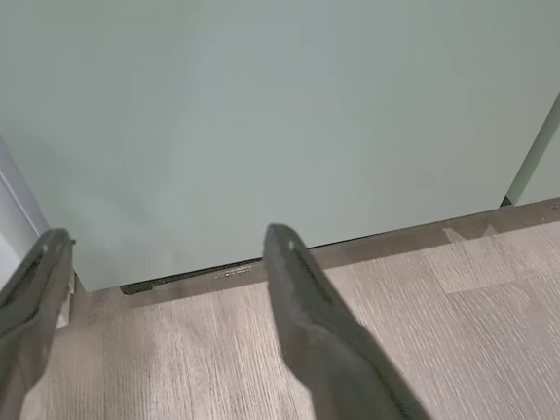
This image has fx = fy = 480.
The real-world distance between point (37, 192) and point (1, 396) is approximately 0.292 meters.
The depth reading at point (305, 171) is 0.391 meters.
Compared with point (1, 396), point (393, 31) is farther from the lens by 0.245 meters.
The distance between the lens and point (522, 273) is 0.577 meters.
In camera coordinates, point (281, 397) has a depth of 0.480 meters.
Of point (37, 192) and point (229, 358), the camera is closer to point (37, 192).
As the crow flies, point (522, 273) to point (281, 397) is 0.290 meters.
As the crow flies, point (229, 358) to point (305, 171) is 0.224 meters.
